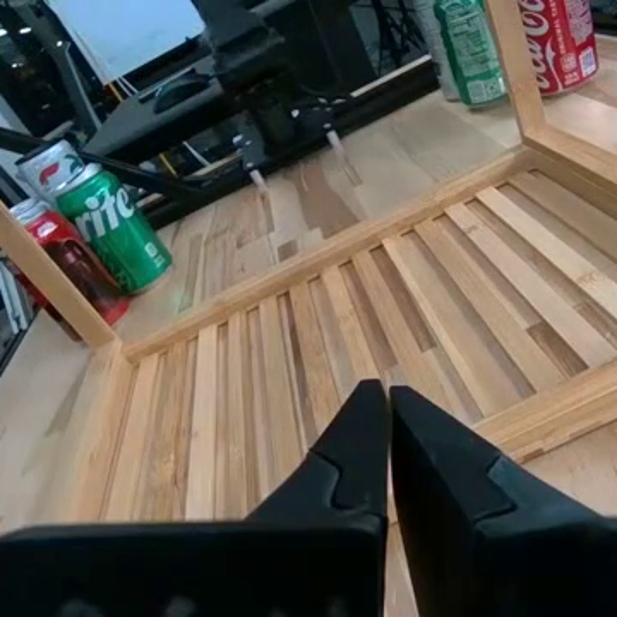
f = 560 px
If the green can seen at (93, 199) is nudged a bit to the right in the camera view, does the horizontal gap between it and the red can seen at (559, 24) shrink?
yes

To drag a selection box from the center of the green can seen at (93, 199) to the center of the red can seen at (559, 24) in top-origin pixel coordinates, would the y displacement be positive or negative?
negative

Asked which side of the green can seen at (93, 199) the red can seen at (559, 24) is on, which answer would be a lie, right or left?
left

